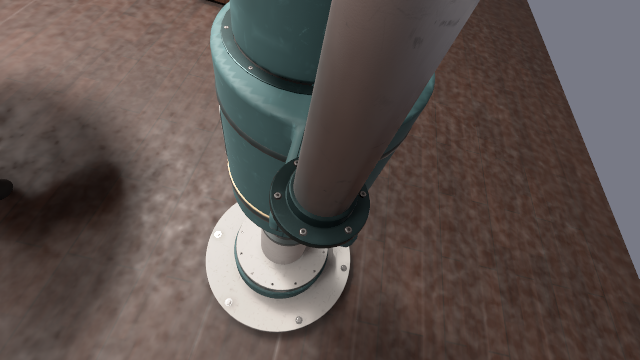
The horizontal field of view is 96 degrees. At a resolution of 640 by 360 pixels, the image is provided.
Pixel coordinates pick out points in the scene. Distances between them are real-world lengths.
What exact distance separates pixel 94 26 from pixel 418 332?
2266mm

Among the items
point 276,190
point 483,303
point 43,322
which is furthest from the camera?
point 483,303

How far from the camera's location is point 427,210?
4.629ft

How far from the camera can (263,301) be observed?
1.031 meters

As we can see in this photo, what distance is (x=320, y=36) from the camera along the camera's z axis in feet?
0.891

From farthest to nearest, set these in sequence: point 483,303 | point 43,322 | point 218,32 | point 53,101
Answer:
1. point 53,101
2. point 483,303
3. point 43,322
4. point 218,32

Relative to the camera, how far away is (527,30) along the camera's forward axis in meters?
2.585

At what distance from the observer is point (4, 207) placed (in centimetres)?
107.4

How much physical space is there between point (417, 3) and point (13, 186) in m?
1.596

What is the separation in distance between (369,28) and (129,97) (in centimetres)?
167.8

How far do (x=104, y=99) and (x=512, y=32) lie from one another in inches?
121.00

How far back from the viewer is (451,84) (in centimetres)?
196.8

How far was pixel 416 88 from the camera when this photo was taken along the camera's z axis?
0.122 metres

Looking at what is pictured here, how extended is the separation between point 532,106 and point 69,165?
268.7cm

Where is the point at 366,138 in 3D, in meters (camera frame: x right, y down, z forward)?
(0.023, -0.021, 0.144)

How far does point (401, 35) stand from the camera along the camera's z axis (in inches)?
3.84

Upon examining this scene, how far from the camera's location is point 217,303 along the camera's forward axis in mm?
1042

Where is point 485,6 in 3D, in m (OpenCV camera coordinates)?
(1.535, -1.610, 2.677)

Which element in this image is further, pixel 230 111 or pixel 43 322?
pixel 43 322

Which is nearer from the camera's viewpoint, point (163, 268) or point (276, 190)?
point (276, 190)

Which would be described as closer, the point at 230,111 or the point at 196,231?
the point at 230,111

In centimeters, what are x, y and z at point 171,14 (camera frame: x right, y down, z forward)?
(-92.9, -103.6, 180.6)

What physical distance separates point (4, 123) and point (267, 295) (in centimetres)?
136.0
